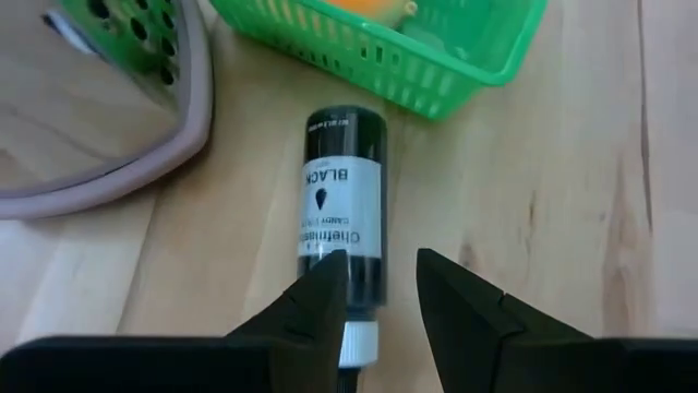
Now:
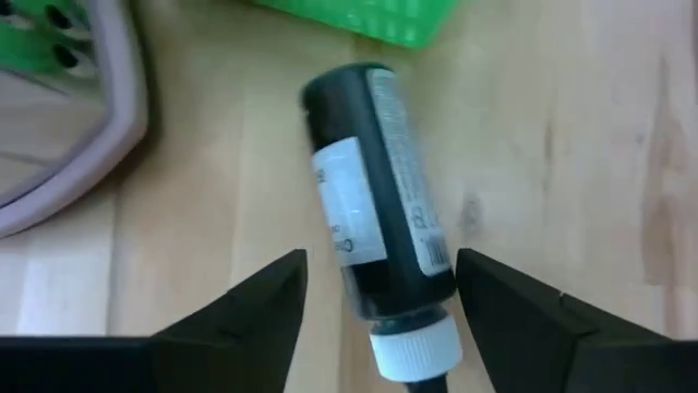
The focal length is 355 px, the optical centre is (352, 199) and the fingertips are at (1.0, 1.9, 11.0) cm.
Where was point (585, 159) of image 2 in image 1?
[559, 228]
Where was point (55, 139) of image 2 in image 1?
[128, 139]
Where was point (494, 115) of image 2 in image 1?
[492, 183]
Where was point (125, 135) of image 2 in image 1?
[189, 146]
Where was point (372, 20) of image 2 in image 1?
[405, 92]
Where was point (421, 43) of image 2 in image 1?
[440, 116]
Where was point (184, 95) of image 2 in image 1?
[235, 122]
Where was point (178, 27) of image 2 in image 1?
[241, 70]
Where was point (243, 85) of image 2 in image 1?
[288, 124]
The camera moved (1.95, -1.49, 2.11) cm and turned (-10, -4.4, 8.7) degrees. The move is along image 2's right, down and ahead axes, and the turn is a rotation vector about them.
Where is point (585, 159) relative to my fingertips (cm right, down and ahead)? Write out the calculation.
Same point in image 1: (559, 228)
Lens distortion: small
Corrected for the turn = (559, 228) rotated by (10, 4.4, -8.7) degrees = (597, 130)
Parallax in y = 130 - 159 = -29 px
Pixels from centre = 130 - 199 = -69 px
Depth = (focal length * move down - pixels from centre * move ahead) / parallax = (355 * (-1.49) - (-69) * 2.11) / (-29) = (-528.95 - (-145.59)) / (-29) = -383.36 / (-29) = 13.2 cm
Right of the camera = (x - centre x) * depth / focal length = (585 - 352) * 13.2 / 355 = 8.7 cm
Down from the camera = (y - centre y) * depth / focal length = (159 - 199) * 13.2 / 355 = -1.5 cm
From the fingertips = (right, down, depth) - fingertips = (8.7, -1.5, 13.2) - (1.0, 1.9, 11.0) = (7.7, -3.4, 2.2) cm
Between the fingers? no
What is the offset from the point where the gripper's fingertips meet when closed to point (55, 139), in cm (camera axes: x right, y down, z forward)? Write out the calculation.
Same point in image 1: (128, 139)
Lens distortion: small
Corrected for the turn = (128, 139) rotated by (10, 4.4, -8.7) degrees = (146, 110)
Parallax in x = 146 - 55 = 91 px
Pixels from centre = 146 - 352 = -206 px
Depth = (focal length * move right - pixels from centre * move ahead) / parallax = (355 * 1.95 - (-206) * 2.11) / 91 = (692.25 - (-434.66)) / 91 = 1126.91 / 91 = 12.4 cm
Right of the camera ~ -10.5 cm
Down from the camera ~ -2.2 cm
From the fingertips = (right, down, depth) - fingertips = (-10.5, -2.2, 12.4) - (1.0, 1.9, 11.0) = (-11.5, -4.1, 1.4) cm
Between the fingers? no
